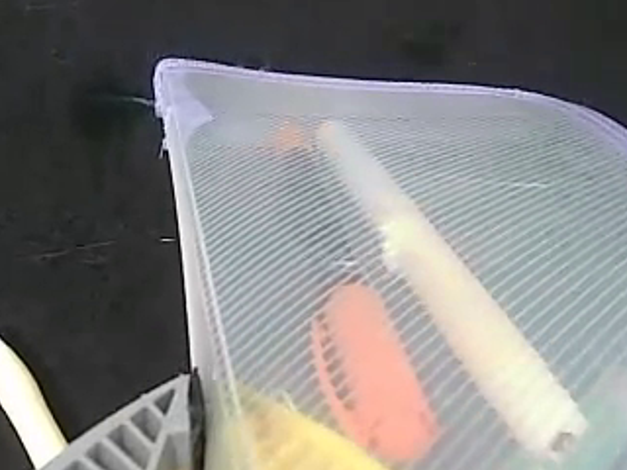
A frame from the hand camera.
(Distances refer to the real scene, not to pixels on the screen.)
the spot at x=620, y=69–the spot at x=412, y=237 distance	0.120 meters
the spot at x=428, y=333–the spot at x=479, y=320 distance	0.014 meters
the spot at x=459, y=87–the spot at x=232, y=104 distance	0.077 meters
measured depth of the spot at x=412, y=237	0.237 meters
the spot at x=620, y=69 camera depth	0.306 meters
